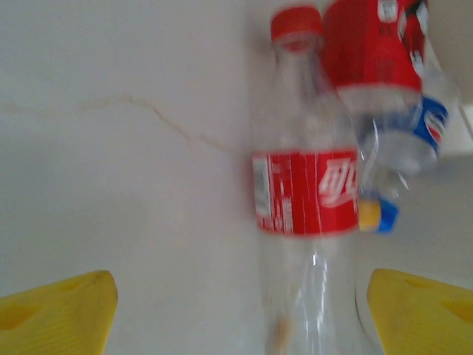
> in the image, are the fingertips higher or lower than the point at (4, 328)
Higher
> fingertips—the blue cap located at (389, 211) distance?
169 mm
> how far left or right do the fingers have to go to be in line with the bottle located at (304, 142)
Right: 33 mm
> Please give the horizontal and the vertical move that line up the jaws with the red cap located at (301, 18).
Right: 34 mm, up: 82 mm
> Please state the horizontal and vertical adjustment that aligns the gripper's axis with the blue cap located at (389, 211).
Right: 113 mm, down: 46 mm
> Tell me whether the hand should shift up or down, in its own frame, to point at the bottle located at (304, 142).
Up
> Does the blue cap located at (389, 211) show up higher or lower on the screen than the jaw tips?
Higher
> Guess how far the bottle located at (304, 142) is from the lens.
149 mm
